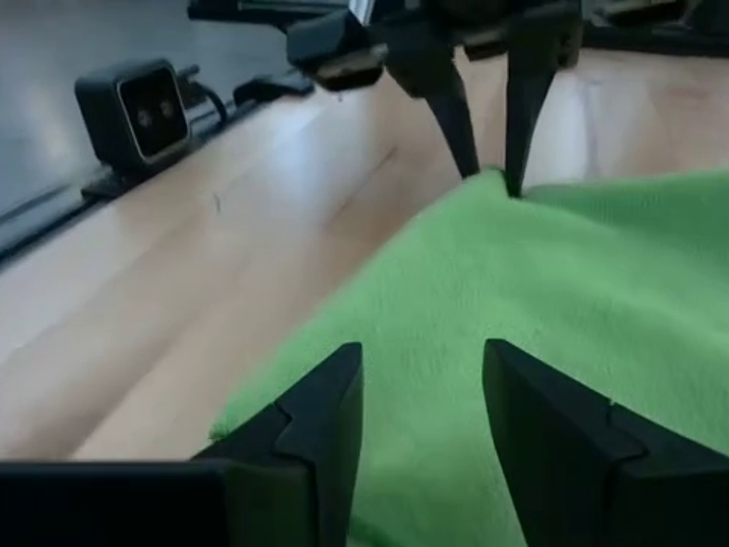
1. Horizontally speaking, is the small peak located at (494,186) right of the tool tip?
yes
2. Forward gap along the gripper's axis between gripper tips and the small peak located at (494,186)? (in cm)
Around 13 centimetres to go.
